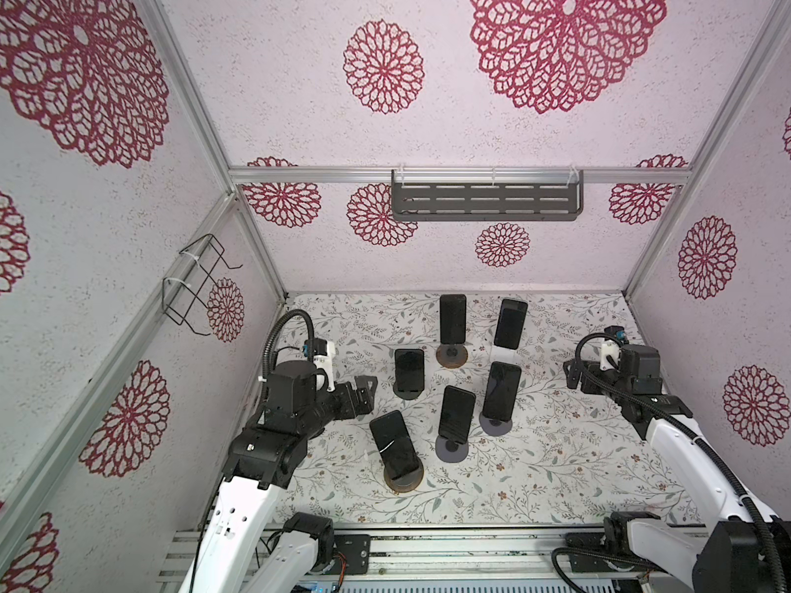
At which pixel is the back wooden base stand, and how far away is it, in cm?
(450, 356), 107.4 cm
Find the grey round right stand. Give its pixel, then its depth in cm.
(493, 426), 93.7 cm
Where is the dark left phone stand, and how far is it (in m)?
(406, 390), 0.962 m
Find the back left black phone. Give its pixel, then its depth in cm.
(453, 314), 99.4 cm
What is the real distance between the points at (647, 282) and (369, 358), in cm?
92.4
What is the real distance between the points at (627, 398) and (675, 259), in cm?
63.4
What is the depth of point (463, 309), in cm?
98.3
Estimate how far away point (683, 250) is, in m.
1.027
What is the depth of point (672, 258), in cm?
107.8
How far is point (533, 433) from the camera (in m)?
0.927
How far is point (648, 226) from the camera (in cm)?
109.4
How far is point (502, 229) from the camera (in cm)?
110.8
